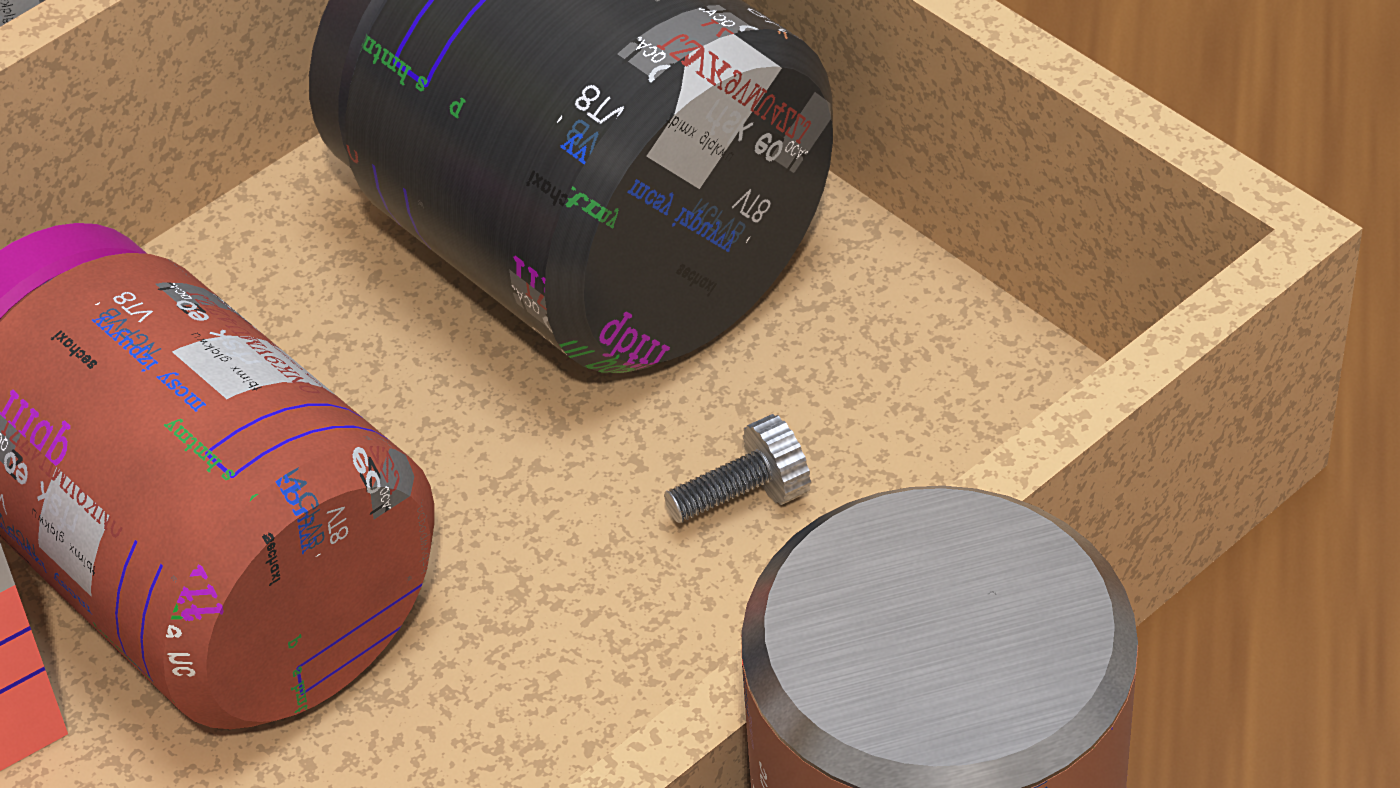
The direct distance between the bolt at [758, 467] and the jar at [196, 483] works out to 13.1 centimetres.
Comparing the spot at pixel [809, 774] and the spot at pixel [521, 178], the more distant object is the spot at pixel [521, 178].
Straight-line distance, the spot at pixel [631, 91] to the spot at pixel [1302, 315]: 14.8 centimetres.
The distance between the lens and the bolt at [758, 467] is 67.5 centimetres.
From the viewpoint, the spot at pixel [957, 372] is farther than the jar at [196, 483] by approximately 9.9 centimetres.
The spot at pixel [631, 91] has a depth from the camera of 65.0 centimetres.
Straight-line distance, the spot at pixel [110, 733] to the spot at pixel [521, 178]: 14.7 centimetres.
